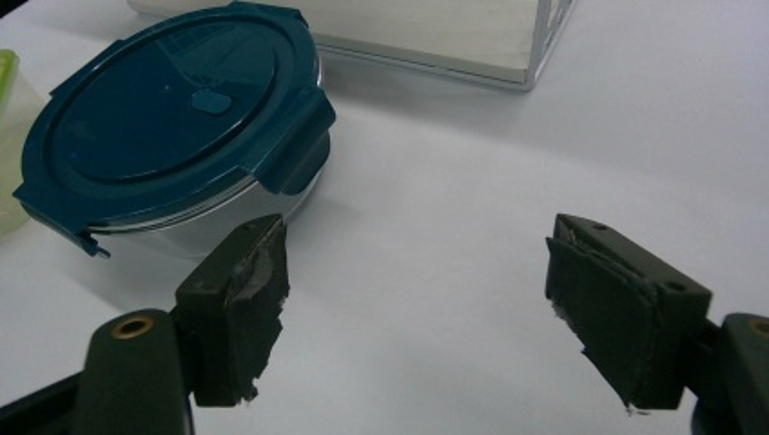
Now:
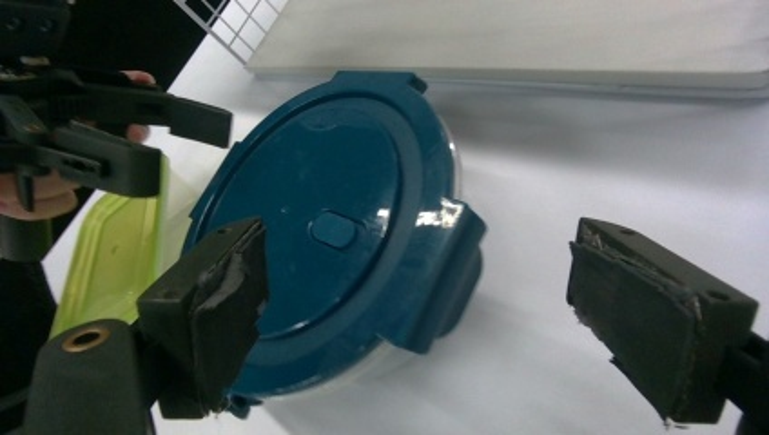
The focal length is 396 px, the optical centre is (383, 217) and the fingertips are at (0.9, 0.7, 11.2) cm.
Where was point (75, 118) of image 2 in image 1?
out of view
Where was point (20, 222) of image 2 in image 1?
out of view
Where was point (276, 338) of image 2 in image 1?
[126, 180]
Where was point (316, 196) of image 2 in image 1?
[199, 80]
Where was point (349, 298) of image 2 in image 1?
[216, 149]
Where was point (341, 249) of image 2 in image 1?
[216, 115]
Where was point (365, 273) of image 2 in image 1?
[234, 132]
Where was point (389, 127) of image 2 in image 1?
[272, 43]
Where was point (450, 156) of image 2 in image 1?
[317, 63]
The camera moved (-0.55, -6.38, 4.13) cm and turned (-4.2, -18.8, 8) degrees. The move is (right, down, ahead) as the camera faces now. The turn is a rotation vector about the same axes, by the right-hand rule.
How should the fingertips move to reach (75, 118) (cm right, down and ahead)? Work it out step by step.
Match in image 1: out of view, so can't triangulate
Estimated depth ≈ 21.5 cm
Right of the camera ≈ -17.0 cm
Down from the camera ≈ -5.4 cm
From the fingertips = (right, down, depth) - fingertips = (-17.0, -5.4, 21.5) - (0.9, 0.7, 11.2) = (-17.9, -6.1, 10.3) cm
Would closing now pinch that exact spot? no
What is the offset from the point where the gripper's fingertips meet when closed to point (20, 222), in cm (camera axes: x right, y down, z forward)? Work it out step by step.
Match in image 1: out of view, so can't triangulate
Estimated depth ≈ 22.7 cm
Right of the camera ≈ -21.0 cm
Down from the camera ≈ 0.3 cm
From the fingertips = (right, down, depth) - fingertips = (-21.0, 0.3, 22.7) - (0.9, 0.7, 11.2) = (-21.9, -0.4, 11.5) cm
Would closing now pinch that exact spot? no
